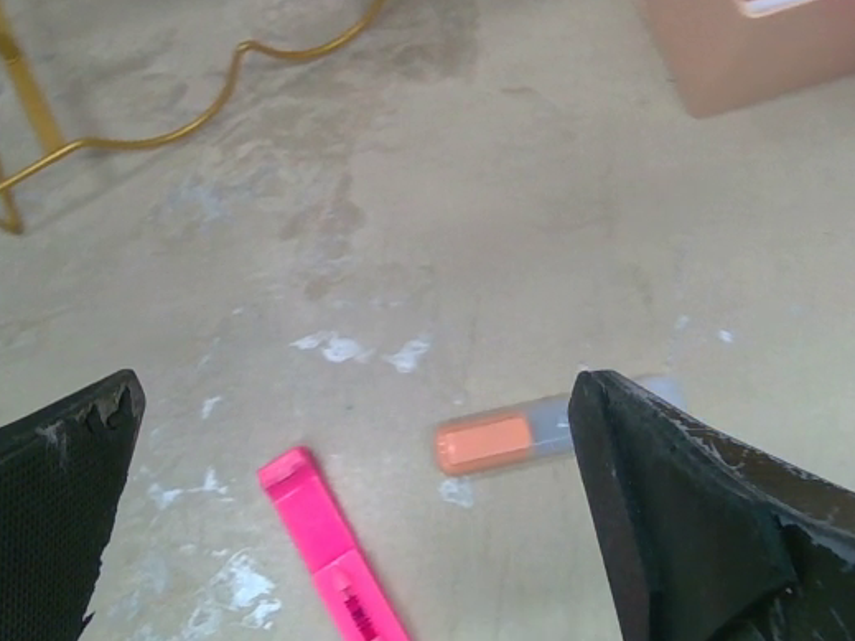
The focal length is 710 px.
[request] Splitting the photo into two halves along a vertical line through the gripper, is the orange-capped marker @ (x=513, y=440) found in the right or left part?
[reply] right
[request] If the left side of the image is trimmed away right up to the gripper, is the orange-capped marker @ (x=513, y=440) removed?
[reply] no
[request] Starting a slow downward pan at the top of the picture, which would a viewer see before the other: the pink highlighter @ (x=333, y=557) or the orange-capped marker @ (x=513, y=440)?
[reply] the orange-capped marker
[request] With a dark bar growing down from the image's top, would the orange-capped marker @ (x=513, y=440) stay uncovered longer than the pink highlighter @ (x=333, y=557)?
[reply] no
